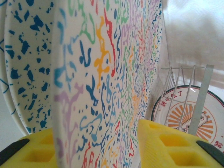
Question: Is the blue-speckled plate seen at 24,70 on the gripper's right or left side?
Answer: left

